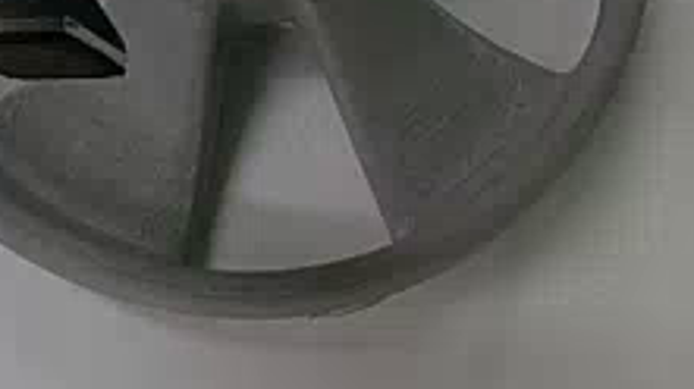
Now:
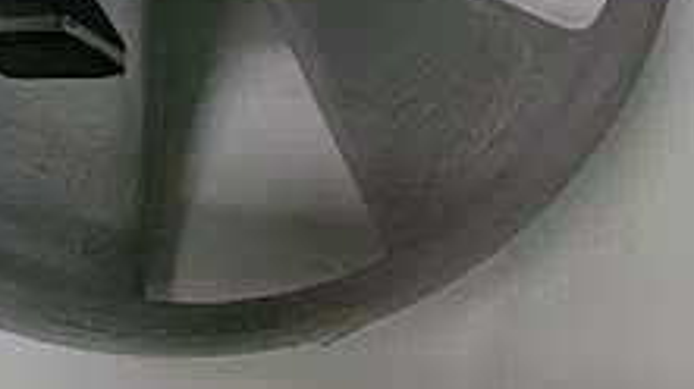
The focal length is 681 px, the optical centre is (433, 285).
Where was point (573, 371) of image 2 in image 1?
[553, 362]
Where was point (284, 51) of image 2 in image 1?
[320, 81]
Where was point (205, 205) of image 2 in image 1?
[247, 202]
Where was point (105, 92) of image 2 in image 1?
[176, 103]
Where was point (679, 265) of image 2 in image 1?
[650, 275]
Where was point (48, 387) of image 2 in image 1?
[104, 346]
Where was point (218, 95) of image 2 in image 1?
[264, 114]
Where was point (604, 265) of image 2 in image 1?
[583, 271]
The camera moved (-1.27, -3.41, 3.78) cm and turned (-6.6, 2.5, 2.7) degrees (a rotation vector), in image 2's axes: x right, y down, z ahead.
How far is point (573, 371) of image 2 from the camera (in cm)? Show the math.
In image 1: (553, 362)
Lens distortion: small
Corrected for the turn = (553, 362) rotated by (6.6, -2.5, -2.7) degrees = (524, 278)
Disparity in y = 278 − 371 = -93 px
Pixels from centre = 278 − 285 = -7 px
Depth = (focal length × move down − pixels from centre × move ahead) / disparity = (681 × (-3.41) − (-7) × 3.78) / (-93) = (-2322.21 − (-26.46)) / (-93) = -2295.75 / (-93) = 24.7 cm
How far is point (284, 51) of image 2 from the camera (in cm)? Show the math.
In image 1: (320, 81)
Lens distortion: small
Corrected for the turn = (320, 81) rotated by (6.6, -2.5, -2.7) degrees = (272, -4)
Disparity in y = -4 − 51 = -55 px
Pixels from centre = -4 − 285 = -289 px
Depth = (focal length × move down − pixels from centre × move ahead) / disparity = (681 × (-3.41) − (-289) × 3.78) / (-55) = (-2322.21 − (-1092.42)) / (-55) = -1229.79 / (-55) = 22.4 cm
